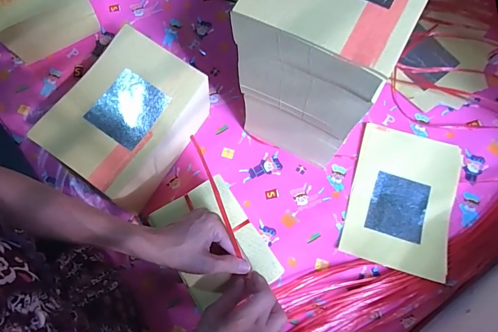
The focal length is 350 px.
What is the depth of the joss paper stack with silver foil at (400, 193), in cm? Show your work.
Edges: (421, 136), (391, 269)
Real size ≈ 22.9 cm
Size in pixels = √((421 - 391)² + (269 - 136)²) = 136 px
Distance from the camera = focal length × real size / size in pixels = 350 × 22.9 / 136 = 58.9 cm
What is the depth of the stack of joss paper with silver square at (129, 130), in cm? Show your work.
Edges: (171, 53), (78, 175)
Real size ≈ 25.5 cm
Size in pixels = √((171 - 78)² + (175 - 53)²) = 153 px
Distance from the camera = focal length × real size / size in pixels = 350 × 25.5 / 153 = 58.3 cm
